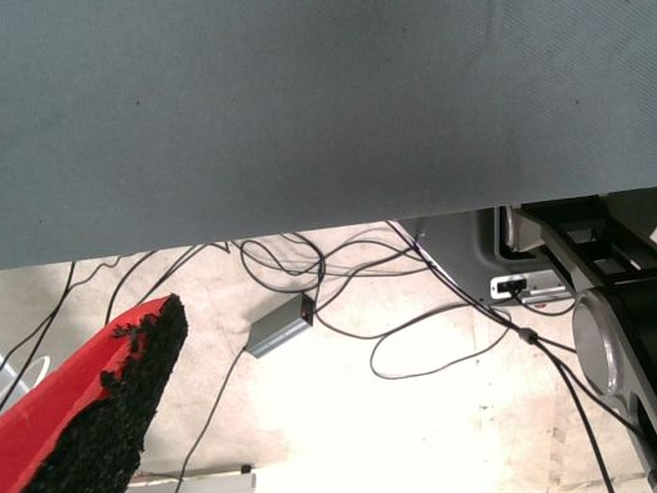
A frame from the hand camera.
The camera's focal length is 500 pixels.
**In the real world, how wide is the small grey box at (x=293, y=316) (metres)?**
0.094

